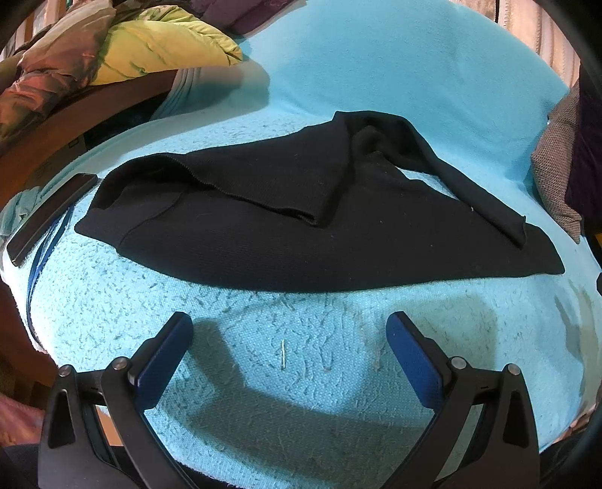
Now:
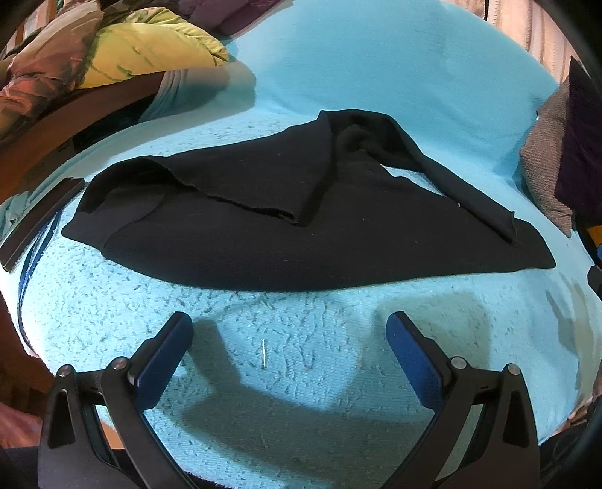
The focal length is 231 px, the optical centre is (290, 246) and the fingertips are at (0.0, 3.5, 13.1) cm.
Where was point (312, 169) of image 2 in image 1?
[330, 170]
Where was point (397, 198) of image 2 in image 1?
[408, 200]
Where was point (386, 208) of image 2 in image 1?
[402, 211]
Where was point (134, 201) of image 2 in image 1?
[150, 199]
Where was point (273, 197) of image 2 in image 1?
[291, 197]
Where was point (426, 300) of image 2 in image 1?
[441, 303]
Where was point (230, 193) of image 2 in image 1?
[248, 193]
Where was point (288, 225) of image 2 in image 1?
[305, 226]
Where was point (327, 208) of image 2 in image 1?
[345, 210]
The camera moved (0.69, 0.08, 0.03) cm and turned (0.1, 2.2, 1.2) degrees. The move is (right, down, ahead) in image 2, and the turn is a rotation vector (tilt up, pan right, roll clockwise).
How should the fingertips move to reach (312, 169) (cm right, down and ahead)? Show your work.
Match in image 1: (330, 170)
Lens distortion: small
Without the rotation = (330, 170) rotated by (-0.1, -2.2, -1.2) degrees = (319, 170)
Shift in x = 319 - 312 = 7 px, too small to triangulate
Estimated depth ≈ 19.4 cm
Right of the camera ≈ 1.9 cm
Down from the camera ≈ -6.7 cm
Offset = (right, down, depth) - fingertips = (1.9, -6.7, 19.4) - (0.0, 3.5, 13.1) = (1.9, -10.2, 6.3) cm
Between the fingers? no
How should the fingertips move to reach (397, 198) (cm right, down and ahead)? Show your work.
Match in image 1: (408, 200)
Lens distortion: too large to triangulate
Estimated depth ≈ 20.4 cm
Right of the camera ≈ 10.3 cm
Down from the camera ≈ -4.7 cm
Offset = (right, down, depth) - fingertips = (10.3, -4.7, 20.4) - (0.0, 3.5, 13.1) = (10.3, -8.2, 7.3) cm
Between the fingers? no
